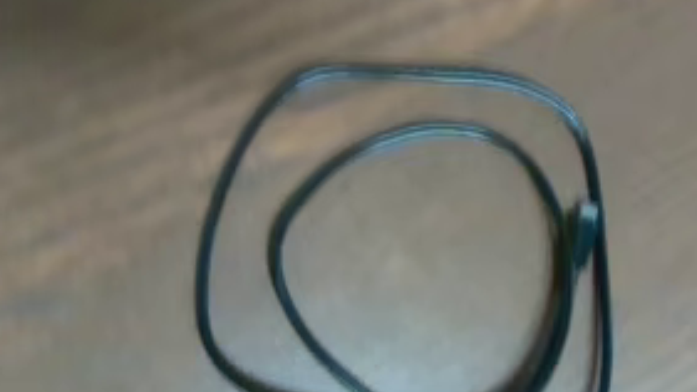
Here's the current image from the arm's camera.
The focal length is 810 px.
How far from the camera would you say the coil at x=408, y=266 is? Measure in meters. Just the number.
0.316
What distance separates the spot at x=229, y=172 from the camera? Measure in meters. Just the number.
0.310
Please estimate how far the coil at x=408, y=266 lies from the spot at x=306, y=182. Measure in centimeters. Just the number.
5.2
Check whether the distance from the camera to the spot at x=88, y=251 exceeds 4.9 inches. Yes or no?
Yes
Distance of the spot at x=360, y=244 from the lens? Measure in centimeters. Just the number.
31.5
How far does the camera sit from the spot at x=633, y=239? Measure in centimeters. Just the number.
33.0
